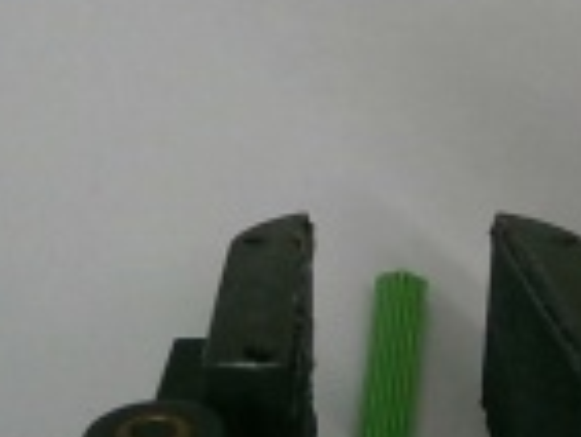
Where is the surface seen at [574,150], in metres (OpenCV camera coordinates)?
(0.043, -0.010, 0.134)

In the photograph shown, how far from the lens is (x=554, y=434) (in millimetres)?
77

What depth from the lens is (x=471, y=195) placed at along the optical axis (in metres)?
0.133

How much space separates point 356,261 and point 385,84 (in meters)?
0.031

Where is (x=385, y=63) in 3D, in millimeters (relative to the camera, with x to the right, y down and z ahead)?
(15, -25, 144)

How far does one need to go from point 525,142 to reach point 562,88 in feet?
0.038

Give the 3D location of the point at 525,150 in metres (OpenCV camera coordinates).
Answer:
(0.036, -0.010, 0.135)

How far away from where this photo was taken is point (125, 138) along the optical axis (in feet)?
0.465

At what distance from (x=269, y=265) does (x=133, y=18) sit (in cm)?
7.7

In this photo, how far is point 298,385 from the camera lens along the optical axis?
2.99 inches

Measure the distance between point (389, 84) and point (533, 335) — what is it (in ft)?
0.224

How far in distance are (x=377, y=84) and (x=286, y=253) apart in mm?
58

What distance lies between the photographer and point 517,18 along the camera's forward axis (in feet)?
0.476

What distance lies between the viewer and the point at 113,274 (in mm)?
132

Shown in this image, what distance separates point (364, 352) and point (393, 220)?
0.021 meters

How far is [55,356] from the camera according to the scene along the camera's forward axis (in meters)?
0.127

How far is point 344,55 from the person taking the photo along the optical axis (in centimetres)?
14.5

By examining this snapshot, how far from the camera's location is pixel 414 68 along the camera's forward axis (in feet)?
0.468
